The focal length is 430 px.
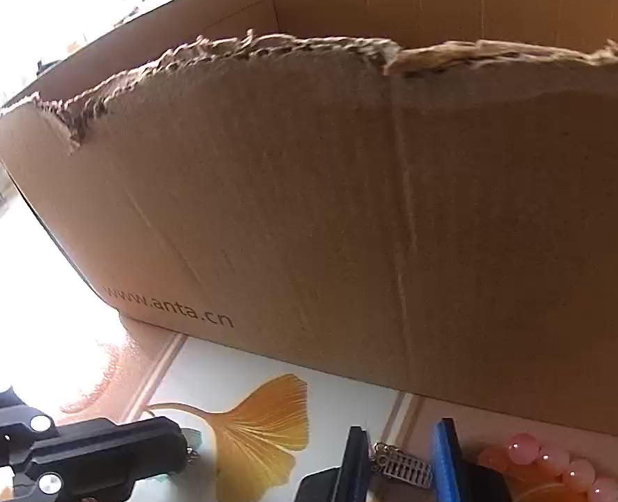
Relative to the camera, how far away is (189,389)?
157mm

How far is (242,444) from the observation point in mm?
134

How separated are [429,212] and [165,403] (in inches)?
5.09

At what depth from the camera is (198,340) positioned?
0.568ft

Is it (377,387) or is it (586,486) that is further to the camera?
(377,387)

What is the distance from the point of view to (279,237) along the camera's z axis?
0.099 meters

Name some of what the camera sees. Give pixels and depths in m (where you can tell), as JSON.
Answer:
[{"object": "small silver abacus-shaped charm", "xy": [403, 468], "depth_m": 0.113}, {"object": "pink beaded bracelet", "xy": [570, 478]}]

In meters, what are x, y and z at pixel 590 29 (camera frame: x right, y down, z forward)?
(0.153, -0.143, 0.192)

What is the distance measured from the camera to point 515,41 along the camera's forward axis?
22.3cm

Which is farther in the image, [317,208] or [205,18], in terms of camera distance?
[205,18]

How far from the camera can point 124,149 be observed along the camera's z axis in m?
0.098

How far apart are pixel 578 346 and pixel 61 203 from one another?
0.538ft

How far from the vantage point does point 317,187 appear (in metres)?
0.082

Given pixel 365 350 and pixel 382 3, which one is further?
pixel 382 3

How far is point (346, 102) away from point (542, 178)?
32mm

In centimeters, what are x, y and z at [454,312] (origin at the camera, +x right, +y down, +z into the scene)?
(3.3, 1.4, 9.2)

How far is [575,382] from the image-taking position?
90 mm

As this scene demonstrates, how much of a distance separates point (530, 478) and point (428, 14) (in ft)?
0.854
